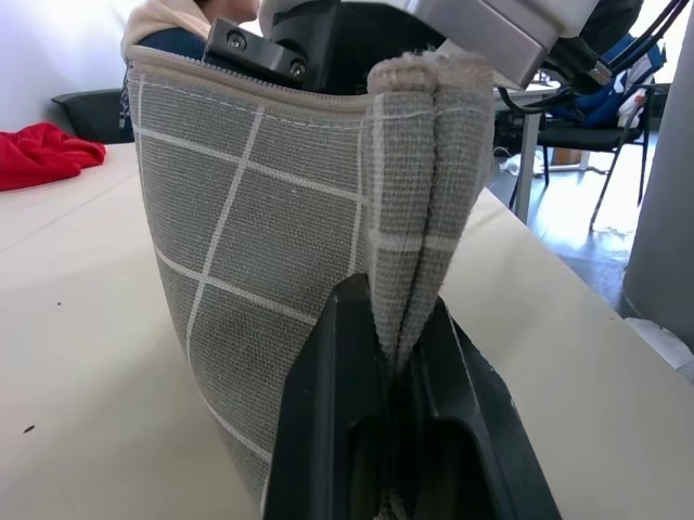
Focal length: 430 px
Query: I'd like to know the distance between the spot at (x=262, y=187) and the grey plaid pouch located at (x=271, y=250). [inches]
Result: around 0.7 inches
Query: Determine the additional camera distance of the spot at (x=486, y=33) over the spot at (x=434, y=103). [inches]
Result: around 1.5 inches
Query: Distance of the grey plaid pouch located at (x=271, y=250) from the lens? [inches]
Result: around 4.3 inches
